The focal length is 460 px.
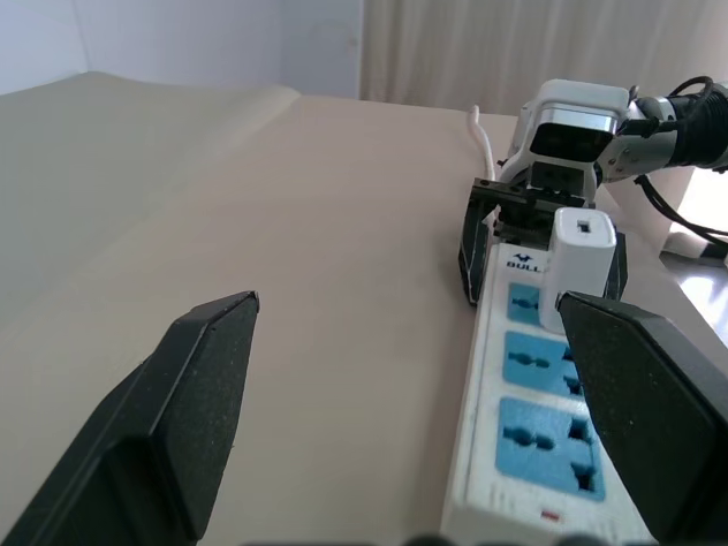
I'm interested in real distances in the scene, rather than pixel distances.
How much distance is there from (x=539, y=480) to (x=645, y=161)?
31.0 centimetres

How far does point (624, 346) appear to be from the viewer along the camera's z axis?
0.078 meters

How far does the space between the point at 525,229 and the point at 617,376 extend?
245 mm

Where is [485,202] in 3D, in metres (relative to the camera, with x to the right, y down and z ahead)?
(0.079, -0.046, 0.295)

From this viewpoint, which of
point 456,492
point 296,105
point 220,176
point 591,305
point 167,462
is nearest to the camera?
point 167,462

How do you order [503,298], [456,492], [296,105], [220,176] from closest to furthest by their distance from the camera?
[456,492] < [503,298] < [220,176] < [296,105]

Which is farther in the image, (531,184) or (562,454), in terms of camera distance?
(531,184)

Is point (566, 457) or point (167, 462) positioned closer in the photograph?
point (167, 462)

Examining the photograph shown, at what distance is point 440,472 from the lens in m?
0.187

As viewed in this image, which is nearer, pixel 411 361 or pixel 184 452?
pixel 184 452

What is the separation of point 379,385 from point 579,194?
0.583 feet

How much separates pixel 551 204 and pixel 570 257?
0.335ft

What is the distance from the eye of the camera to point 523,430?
16.4 centimetres

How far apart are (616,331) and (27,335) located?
0.284m

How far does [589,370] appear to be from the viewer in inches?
3.52

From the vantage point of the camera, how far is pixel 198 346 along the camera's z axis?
72 mm

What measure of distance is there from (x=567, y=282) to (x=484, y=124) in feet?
1.568

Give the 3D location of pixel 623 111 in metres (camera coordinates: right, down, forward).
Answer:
(0.147, -0.092, 0.255)

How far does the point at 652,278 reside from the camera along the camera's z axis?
1.032 feet

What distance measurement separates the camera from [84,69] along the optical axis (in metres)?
0.784

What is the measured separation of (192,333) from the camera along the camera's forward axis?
74 mm

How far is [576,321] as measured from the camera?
9.6cm

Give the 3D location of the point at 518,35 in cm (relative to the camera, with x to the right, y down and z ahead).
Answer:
(41.4, -63.7, 120.2)
